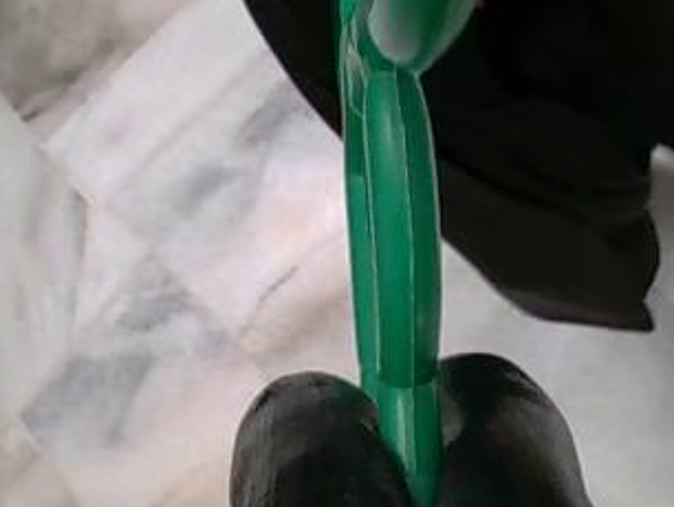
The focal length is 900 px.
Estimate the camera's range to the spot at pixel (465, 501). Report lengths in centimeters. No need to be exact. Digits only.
7
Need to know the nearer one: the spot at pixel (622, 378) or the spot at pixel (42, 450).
spot at pixel (622, 378)
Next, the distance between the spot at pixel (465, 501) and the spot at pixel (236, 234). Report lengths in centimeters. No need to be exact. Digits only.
88
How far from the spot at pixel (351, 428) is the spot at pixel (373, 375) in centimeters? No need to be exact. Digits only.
1
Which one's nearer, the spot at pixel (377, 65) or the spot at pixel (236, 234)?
spot at pixel (377, 65)
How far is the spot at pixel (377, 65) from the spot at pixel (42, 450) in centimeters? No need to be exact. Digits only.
99
